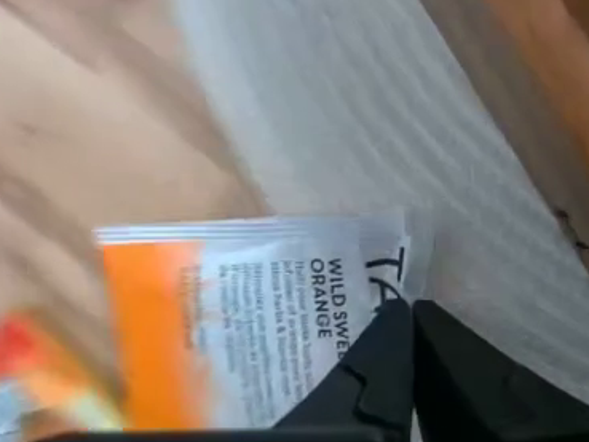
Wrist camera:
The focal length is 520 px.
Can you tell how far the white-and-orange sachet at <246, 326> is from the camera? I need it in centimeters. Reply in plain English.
The white-and-orange sachet at <246, 326> is at a depth of 13.5 cm.
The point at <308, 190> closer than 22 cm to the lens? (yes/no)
Yes
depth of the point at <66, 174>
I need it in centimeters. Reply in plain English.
From the viewpoint of this photo, the point at <66, 174> is 15.5 cm away.
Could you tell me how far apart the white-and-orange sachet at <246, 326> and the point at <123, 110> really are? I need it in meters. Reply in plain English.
The 3D distance between the white-and-orange sachet at <246, 326> and the point at <123, 110> comes to 0.068 m.
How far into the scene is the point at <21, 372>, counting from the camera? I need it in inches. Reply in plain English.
The point at <21, 372> lies at roughly 6.1 in from the camera.
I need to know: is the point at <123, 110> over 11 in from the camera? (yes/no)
No
